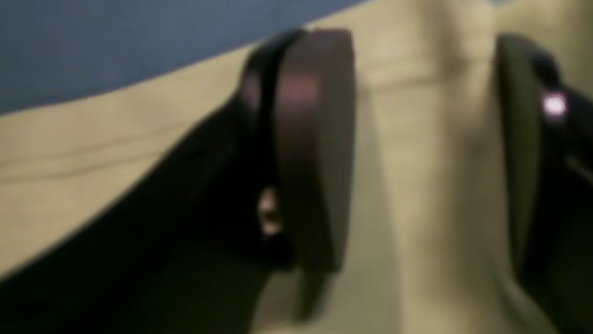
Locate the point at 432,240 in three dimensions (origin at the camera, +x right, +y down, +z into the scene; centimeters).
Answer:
(2.8, 1.5, 11.6)

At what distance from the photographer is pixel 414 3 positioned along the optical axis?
0.119m

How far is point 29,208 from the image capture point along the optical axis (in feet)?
0.511

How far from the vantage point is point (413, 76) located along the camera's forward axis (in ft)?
0.375

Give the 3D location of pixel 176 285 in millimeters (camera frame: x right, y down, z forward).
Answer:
(-14, 14, 76)

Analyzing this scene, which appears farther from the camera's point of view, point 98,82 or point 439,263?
point 98,82

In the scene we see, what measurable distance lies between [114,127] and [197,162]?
0.081 metres

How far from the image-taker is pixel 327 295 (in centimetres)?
12.7

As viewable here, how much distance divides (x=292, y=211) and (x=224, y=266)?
0.013 m

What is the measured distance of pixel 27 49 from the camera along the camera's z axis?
0.178 m

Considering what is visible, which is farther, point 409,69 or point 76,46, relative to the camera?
point 76,46

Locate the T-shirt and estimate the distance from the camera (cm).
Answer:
(427, 30), 11.6 cm

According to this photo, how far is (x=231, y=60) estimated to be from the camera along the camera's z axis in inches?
5.64

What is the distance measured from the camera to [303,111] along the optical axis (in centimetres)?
8.5

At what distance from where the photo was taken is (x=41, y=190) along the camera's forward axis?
0.158m

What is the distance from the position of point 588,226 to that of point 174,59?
11.1cm
